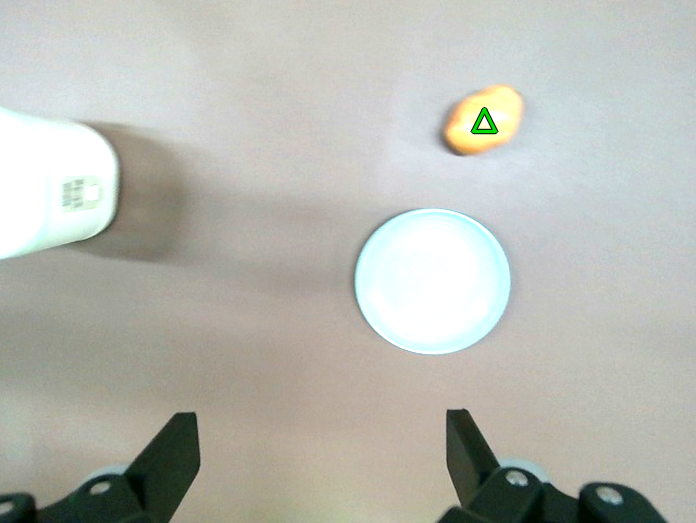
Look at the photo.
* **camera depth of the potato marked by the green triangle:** 482 mm
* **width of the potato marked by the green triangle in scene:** 67 mm
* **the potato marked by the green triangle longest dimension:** 96 mm
